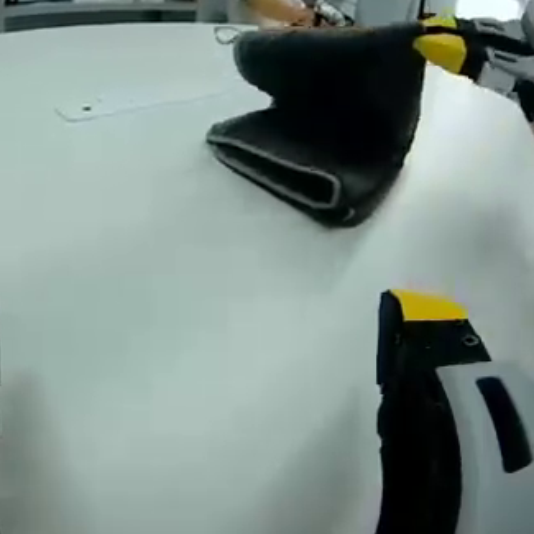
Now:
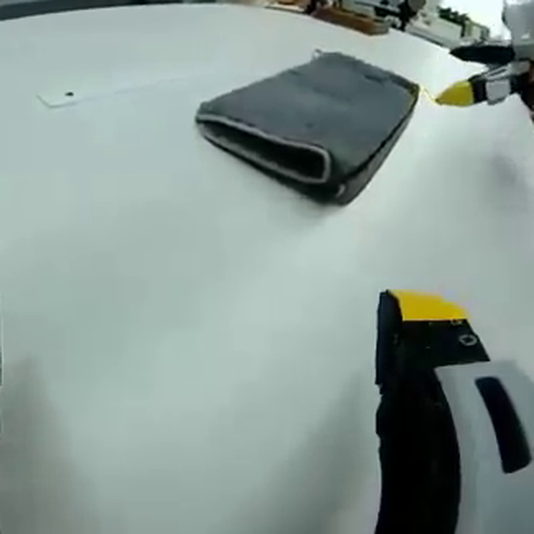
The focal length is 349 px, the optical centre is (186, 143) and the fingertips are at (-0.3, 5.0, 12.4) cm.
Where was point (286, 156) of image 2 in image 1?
[296, 181]
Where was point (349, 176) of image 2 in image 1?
[357, 201]
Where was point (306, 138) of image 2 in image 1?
[316, 164]
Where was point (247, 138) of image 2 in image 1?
[257, 161]
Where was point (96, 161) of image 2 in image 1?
[109, 177]
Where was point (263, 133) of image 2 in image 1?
[274, 158]
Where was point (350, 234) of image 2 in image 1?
[357, 258]
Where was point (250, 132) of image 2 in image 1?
[261, 155]
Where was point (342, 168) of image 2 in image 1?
[351, 193]
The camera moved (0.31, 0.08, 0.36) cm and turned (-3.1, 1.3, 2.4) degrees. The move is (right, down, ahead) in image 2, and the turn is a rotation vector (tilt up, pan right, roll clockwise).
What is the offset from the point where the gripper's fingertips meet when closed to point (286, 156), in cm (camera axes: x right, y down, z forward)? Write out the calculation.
Match in image 1: (296, 181)
Lens distortion: small
Corrected for the turn = (296, 181) rotated by (3.1, -1.3, -2.4) degrees = (288, 157)
Parallax in x = 288 − 286 = 2 px, too small to triangulate
Estimated depth ≈ 27.6 cm
Right of the camera ≈ 8.2 cm
Down from the camera ≈ 1.1 cm
From the fingertips = (right, down, depth) − fingertips = (8.2, 1.1, 27.6) − (-0.3, 5.0, 12.4) = (8.5, -3.9, 15.2) cm
Between the fingers? no
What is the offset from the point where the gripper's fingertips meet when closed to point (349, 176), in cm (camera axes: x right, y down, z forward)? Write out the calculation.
Match in image 1: (357, 201)
Lens distortion: too large to triangulate
Estimated depth ≈ 25.0 cm
Right of the camera ≈ 12.7 cm
Down from the camera ≈ 2.5 cm
From the fingertips = (right, down, depth) − fingertips = (12.7, 2.5, 25.0) − (-0.3, 5.0, 12.4) = (13.0, -2.5, 12.6) cm
Between the fingers? no
